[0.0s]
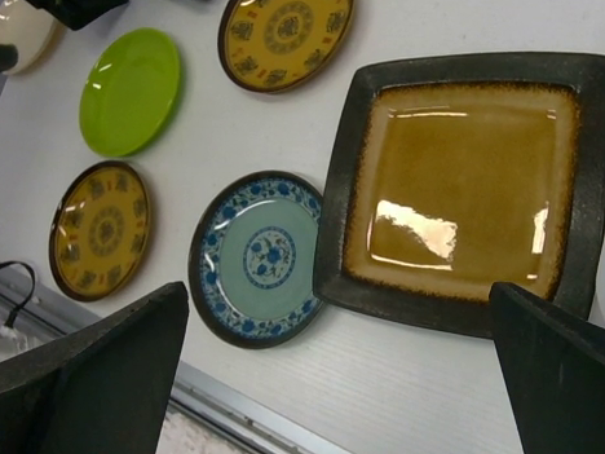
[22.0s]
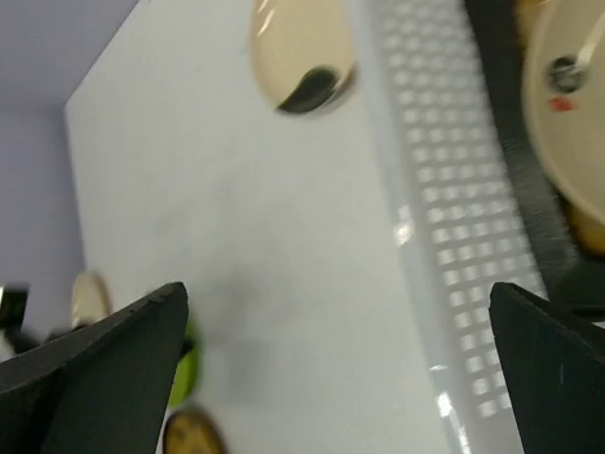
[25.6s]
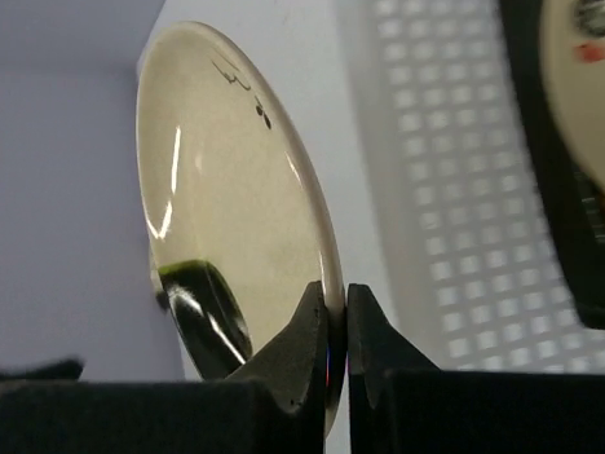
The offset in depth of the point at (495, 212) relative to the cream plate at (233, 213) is 32 mm.
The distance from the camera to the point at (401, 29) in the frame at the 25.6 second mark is 245 mm.
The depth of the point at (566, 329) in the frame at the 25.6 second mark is 231 mm.
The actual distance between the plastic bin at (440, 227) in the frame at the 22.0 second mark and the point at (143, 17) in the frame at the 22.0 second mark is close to 593 mm.
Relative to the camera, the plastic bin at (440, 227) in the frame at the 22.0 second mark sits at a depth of 244 mm.
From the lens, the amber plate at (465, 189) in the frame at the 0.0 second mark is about 357 mm away.
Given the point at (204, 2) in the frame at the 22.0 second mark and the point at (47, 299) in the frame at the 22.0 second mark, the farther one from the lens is the point at (47, 299) in the frame at the 22.0 second mark.
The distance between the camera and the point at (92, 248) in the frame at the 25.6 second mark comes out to 963 mm.
